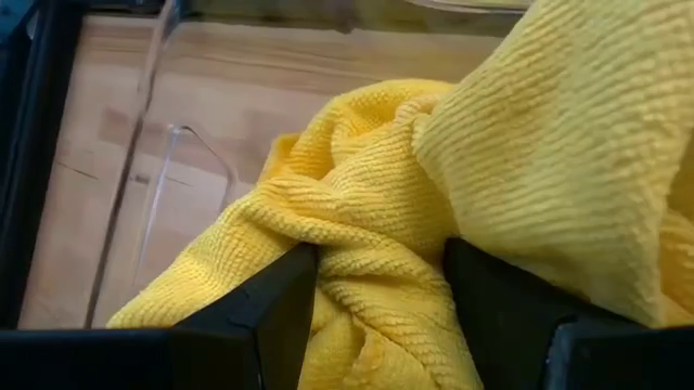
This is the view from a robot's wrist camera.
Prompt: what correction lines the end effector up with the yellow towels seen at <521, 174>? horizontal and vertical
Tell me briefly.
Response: Move 2.6 cm right and 3.3 cm up to align with the yellow towels seen at <521, 174>.

